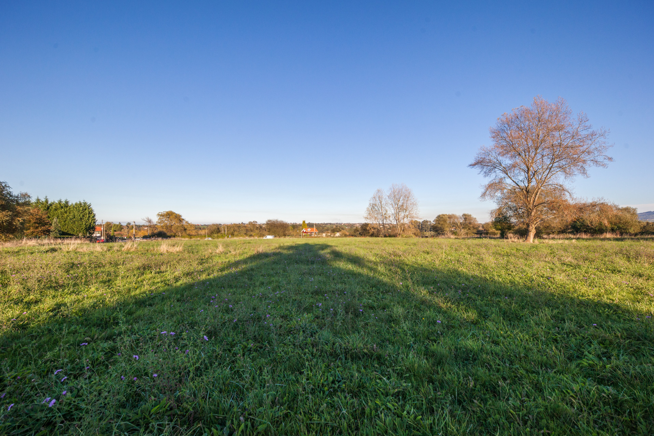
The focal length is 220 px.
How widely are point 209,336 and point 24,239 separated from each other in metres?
25.9

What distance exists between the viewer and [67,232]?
50.1 metres

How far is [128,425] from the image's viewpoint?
5.91 ft

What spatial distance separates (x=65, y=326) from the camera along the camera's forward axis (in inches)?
131

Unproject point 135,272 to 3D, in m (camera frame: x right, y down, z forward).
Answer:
(-6.03, 1.70, 6.98)

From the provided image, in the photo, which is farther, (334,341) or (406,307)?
(406,307)

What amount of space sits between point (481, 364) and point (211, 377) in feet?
9.85

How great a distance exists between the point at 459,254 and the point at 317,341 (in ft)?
32.7

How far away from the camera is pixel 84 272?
652cm

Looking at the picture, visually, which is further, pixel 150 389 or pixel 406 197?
pixel 406 197

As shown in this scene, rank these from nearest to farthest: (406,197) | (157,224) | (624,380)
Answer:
(624,380)
(406,197)
(157,224)

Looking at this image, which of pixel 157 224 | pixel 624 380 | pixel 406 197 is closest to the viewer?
pixel 624 380

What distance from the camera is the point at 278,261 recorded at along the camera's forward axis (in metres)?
10.4

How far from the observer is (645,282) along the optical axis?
5.02 meters

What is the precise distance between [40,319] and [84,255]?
26.4 feet

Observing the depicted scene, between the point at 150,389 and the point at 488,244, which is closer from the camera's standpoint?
the point at 150,389

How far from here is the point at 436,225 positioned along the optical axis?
65750 millimetres

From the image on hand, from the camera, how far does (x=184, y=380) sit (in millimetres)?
2232

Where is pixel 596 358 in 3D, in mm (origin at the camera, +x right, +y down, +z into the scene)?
(2987, 1560, 2459)

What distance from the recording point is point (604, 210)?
943 inches

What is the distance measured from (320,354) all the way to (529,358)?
8.16 ft

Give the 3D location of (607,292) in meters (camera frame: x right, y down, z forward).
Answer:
(5.83, 1.54, 4.61)

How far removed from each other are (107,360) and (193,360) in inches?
44.9
